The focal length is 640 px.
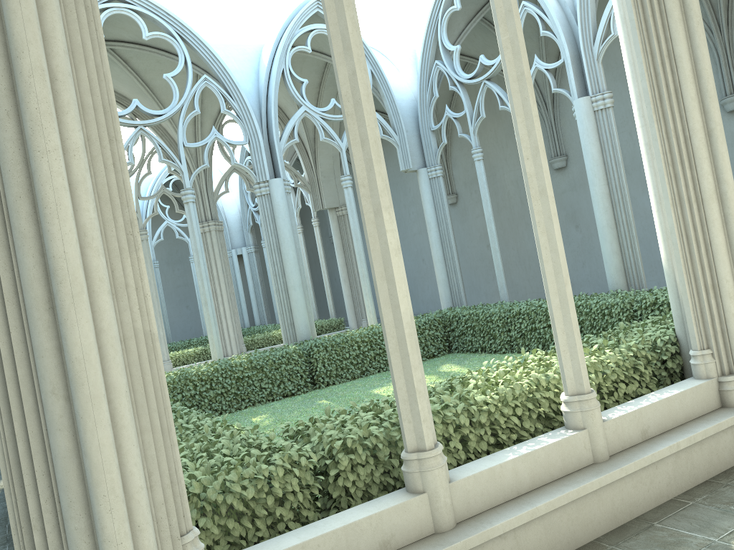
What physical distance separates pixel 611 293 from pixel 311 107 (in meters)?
6.82

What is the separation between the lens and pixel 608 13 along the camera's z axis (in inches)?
385

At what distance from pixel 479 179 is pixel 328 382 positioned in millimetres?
5078

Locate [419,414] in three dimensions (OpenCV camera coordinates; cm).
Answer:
(29, 77, 352)

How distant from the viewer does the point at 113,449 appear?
2553 millimetres

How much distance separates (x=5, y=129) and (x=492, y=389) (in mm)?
3312

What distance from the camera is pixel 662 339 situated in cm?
522

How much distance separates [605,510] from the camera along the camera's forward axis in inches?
154

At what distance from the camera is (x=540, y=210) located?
13.7 ft

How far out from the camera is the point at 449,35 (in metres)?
13.9

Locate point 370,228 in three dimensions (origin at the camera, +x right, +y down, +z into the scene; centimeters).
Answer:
(2, -26, 356)

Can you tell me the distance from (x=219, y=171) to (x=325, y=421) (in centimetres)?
2437

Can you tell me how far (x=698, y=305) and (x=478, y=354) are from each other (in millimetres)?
7165

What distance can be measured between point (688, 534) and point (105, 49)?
4.07 metres

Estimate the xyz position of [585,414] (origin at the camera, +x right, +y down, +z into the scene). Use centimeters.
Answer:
(142, 90, 412)

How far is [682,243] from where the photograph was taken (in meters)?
4.88

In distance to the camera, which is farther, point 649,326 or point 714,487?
point 649,326

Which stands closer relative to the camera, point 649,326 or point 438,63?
point 649,326

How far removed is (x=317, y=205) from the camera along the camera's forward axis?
17.9 m

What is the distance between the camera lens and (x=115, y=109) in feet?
9.70

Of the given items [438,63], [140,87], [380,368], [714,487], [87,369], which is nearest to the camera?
[87,369]

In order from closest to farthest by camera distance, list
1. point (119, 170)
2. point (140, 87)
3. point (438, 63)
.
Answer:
point (119, 170), point (438, 63), point (140, 87)

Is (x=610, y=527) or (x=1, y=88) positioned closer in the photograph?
(x=1, y=88)
